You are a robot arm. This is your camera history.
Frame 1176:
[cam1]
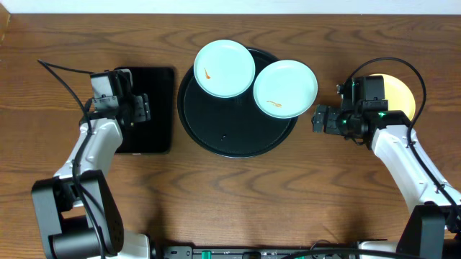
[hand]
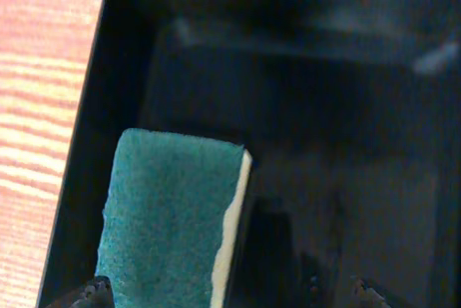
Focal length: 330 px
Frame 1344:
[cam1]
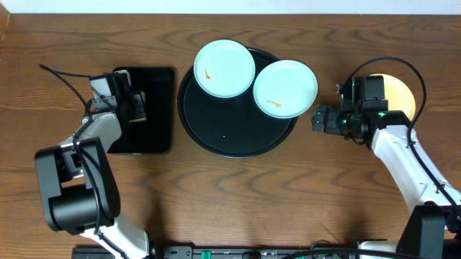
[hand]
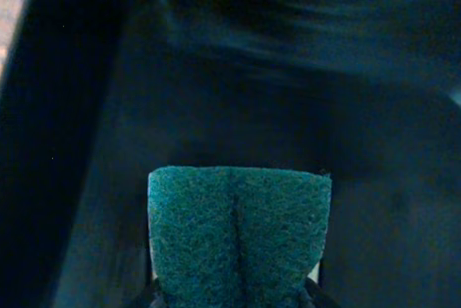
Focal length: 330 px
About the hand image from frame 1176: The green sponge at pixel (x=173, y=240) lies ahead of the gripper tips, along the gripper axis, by 3 centimeters.
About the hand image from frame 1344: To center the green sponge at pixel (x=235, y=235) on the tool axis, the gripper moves 0 centimeters to the right and 2 centimeters up.
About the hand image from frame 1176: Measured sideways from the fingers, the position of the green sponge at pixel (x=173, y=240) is 2 centimeters to the left.
